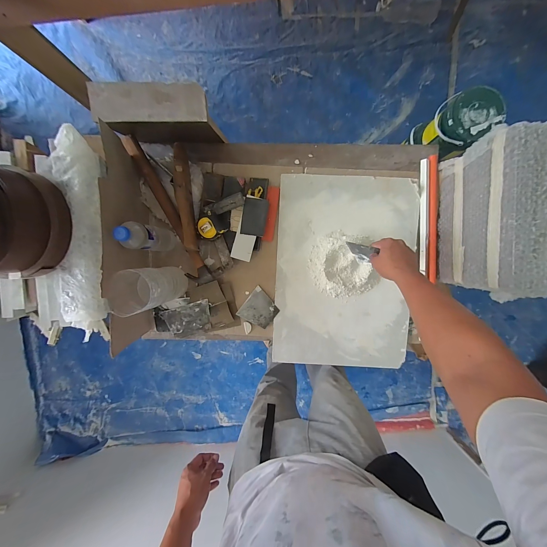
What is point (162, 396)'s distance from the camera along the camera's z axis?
1.30 metres

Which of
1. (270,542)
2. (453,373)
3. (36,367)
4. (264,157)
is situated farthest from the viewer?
(36,367)

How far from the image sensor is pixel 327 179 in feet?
2.25

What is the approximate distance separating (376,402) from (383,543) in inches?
49.01

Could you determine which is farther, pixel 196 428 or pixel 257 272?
pixel 196 428

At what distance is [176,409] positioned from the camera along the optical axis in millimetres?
1320

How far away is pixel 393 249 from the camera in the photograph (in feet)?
1.72

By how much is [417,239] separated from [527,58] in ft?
4.60

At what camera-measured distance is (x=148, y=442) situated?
135.6cm

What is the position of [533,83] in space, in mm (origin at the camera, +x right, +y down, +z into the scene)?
(1336, -976, 1207)

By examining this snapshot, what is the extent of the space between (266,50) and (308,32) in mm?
226

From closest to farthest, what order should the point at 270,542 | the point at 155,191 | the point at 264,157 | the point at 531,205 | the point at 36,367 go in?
the point at 270,542 < the point at 531,205 < the point at 155,191 < the point at 264,157 < the point at 36,367

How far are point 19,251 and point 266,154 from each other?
23.65 inches

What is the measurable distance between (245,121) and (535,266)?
121.1 cm

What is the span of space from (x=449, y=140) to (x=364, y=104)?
0.53m

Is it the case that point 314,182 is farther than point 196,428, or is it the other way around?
point 196,428

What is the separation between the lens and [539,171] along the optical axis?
0.45 m

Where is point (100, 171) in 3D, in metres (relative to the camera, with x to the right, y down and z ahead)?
(-0.345, -0.203, 0.468)

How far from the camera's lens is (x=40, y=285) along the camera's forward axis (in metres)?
0.51

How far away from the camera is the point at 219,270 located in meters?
0.68

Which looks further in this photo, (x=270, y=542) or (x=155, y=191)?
(x=155, y=191)

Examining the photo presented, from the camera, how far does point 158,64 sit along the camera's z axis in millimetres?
1155

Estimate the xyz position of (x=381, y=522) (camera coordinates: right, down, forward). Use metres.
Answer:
(0.107, 0.248, 0.234)
